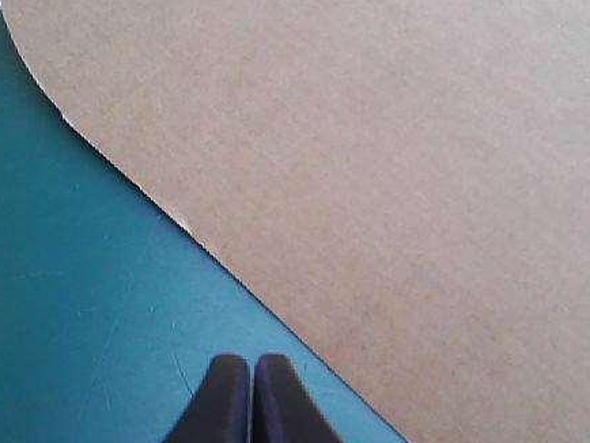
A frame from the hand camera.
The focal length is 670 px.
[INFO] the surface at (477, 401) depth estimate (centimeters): 20.8
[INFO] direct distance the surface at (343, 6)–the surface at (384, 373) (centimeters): 13.6
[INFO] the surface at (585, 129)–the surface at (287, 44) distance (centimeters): 10.8
